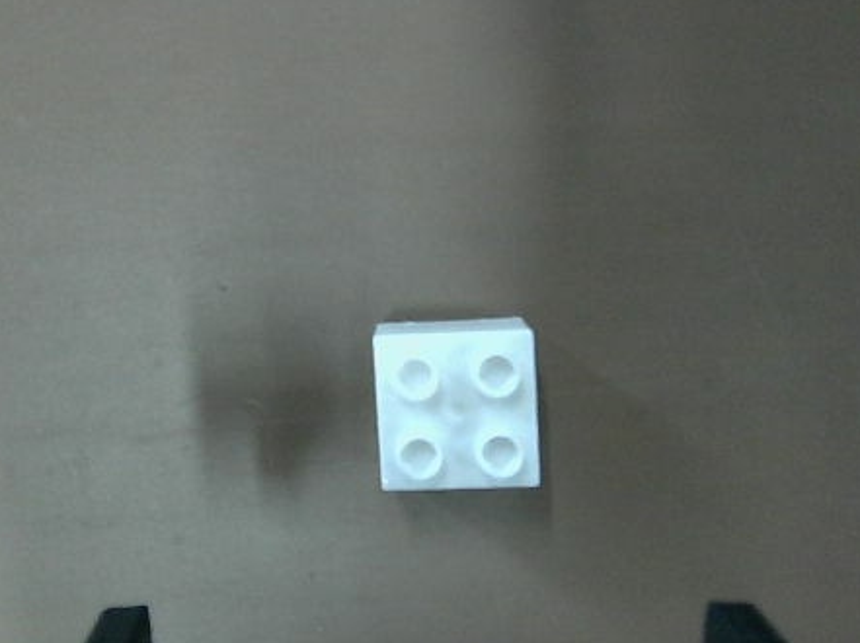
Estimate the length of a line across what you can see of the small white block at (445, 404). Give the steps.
Physical size ≈ 3.1 cm
Opposite edges: (376, 408), (536, 401)
Size in pixels = √((536 − 376)² + (408 − 401)²) = 160 px
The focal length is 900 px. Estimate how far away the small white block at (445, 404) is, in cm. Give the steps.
Distance from the camera = focal length × physical size ÷ size in pixels = 900 × 3.1 ÷ 160 = 17.4 cm
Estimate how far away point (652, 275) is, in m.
0.19
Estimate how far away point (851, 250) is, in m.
0.19
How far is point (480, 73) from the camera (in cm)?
19.2
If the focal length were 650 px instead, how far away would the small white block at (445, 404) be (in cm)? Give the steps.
Distance from the camera = focal length × physical size ÷ size in pixels = 650 × 3.1 ÷ 160 = 12.6 cm
